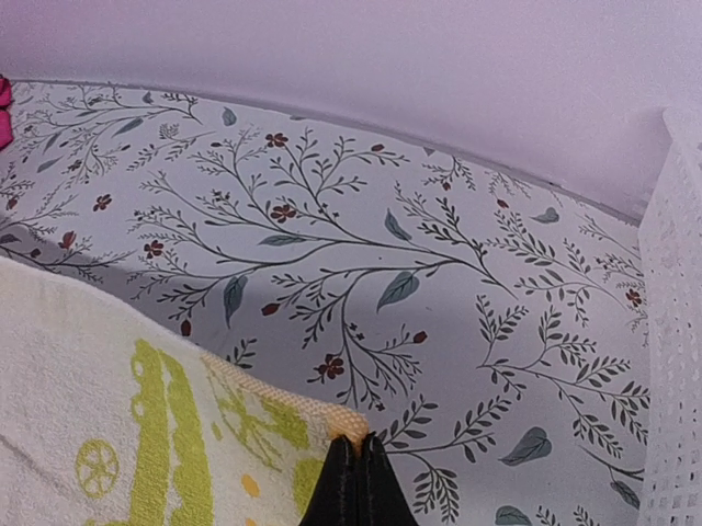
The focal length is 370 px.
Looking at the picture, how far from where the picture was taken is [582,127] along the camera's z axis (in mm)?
239

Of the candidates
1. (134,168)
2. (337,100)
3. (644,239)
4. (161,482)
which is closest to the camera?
(161,482)

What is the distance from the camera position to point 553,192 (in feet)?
0.885

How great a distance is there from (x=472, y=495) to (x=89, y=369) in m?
0.219

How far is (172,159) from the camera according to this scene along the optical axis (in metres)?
0.266

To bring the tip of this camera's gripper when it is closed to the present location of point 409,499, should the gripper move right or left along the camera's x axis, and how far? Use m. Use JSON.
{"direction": "right", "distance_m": 0.026}

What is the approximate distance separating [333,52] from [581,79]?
190 millimetres

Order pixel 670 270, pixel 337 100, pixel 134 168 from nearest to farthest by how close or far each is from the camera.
1. pixel 670 270
2. pixel 134 168
3. pixel 337 100

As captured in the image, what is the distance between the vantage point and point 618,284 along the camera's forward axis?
8.90 inches

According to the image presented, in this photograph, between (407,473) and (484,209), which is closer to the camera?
(407,473)

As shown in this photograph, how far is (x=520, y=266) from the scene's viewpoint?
0.229m

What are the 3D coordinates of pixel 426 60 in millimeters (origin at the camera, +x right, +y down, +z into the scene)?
(55, -149, 248)

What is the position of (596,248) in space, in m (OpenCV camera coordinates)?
(0.184, -0.009, 0.242)

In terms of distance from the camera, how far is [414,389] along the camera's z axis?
7.27 inches

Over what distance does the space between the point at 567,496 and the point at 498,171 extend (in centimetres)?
23.6

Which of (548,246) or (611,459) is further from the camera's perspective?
(548,246)

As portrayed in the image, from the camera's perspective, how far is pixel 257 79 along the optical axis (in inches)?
12.08

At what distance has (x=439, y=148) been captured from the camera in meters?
0.287

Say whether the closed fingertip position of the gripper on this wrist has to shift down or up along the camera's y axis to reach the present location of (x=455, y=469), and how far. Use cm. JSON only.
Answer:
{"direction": "down", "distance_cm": 5.2}

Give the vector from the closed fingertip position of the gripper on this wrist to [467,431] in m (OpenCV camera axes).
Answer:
(0.058, 0.036, 0.080)

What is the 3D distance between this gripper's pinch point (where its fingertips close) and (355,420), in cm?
0.9

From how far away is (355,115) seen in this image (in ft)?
0.995

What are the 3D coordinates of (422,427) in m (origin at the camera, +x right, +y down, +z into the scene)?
(0.035, 0.085, 0.174)

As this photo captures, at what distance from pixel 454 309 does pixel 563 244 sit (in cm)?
10.6

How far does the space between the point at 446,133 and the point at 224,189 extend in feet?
0.595

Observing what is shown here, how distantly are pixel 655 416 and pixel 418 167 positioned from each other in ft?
0.786

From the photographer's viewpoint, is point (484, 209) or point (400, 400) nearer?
point (400, 400)
